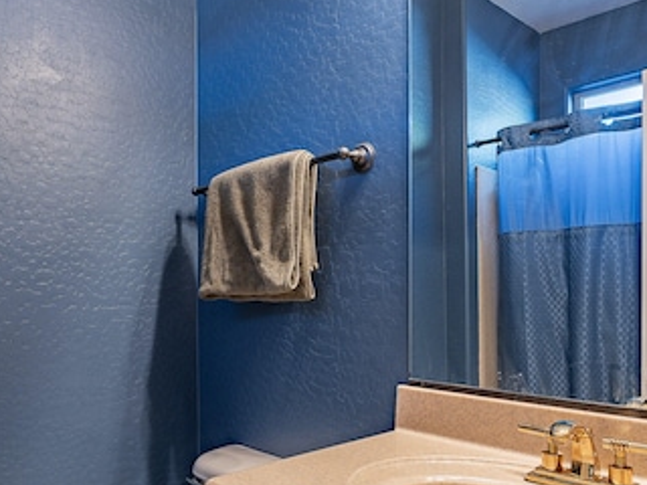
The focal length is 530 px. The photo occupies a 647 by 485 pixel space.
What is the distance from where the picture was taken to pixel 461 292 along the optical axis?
1.18 meters

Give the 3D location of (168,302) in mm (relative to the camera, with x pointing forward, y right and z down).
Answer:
(1661, -511, 197)

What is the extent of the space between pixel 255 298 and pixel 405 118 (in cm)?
56

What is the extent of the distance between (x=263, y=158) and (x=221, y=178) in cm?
13

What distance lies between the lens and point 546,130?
109cm

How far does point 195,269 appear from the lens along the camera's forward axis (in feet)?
5.73

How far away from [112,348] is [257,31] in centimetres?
102

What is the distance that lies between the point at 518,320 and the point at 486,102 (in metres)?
0.45

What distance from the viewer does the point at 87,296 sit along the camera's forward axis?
1.46 meters

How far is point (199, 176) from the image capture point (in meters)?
1.77

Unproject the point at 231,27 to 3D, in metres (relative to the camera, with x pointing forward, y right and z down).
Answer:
(1.69, -0.30, -0.65)

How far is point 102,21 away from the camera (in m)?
1.57

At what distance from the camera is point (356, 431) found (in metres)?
1.27

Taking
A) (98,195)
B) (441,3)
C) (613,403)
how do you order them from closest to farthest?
(613,403) < (441,3) < (98,195)

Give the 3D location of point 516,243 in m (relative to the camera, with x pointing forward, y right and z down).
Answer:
(1.12, 0.37, 0.01)

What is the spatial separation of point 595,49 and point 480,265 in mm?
423

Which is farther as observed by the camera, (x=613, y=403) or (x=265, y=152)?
(x=265, y=152)

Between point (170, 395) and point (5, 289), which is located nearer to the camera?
point (5, 289)

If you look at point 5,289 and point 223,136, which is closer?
point 5,289

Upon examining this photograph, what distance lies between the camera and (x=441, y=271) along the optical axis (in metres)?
1.21

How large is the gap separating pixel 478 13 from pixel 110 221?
1076mm

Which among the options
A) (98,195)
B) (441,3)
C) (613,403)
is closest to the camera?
(613,403)

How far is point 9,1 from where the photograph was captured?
1.39 m
